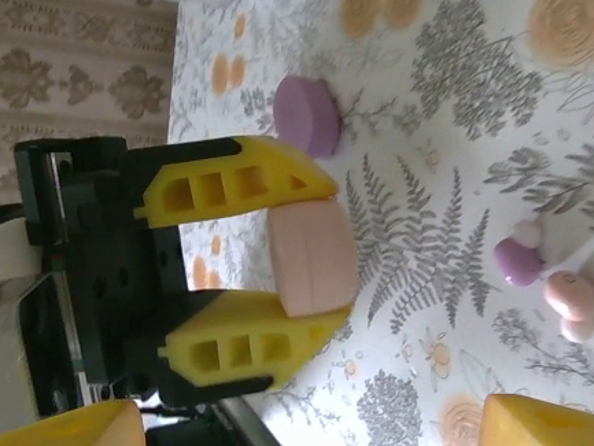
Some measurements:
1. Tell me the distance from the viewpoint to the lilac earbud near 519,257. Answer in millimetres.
219 millimetres
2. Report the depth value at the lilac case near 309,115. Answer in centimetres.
33.0 centimetres
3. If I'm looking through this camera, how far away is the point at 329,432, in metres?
0.358 metres
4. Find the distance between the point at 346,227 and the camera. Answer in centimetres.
17.2 centimetres
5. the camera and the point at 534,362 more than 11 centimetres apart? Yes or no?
Yes
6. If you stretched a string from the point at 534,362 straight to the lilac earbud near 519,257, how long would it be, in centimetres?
4.7 centimetres
